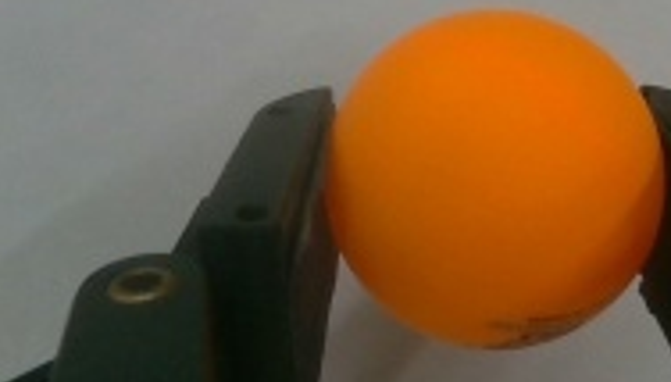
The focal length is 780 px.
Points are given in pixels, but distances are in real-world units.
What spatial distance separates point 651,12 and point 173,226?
11.6cm

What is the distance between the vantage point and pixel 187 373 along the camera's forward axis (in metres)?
0.061

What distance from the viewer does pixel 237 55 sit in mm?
155

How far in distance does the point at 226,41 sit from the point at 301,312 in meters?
0.090

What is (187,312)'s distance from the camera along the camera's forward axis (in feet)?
0.222

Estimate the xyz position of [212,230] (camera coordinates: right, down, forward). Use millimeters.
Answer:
(-11, 3, 73)

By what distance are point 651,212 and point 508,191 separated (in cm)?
2.2

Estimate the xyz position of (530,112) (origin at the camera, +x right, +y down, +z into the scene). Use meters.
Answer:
(0.017, -0.007, 0.066)

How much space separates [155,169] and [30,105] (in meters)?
0.027

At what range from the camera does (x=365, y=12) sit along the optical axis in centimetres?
16.3

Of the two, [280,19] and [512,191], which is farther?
[280,19]

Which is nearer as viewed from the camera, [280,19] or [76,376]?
[76,376]

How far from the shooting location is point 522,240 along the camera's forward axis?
68 millimetres

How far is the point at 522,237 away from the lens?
0.068 metres

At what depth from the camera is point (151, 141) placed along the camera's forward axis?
5.73 inches

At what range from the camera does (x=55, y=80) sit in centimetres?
14.9

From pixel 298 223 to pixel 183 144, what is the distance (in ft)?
0.238

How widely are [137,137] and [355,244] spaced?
74 mm

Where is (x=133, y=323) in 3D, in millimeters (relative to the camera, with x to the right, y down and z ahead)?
(-16, 11, 67)

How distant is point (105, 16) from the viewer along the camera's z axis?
15.7cm
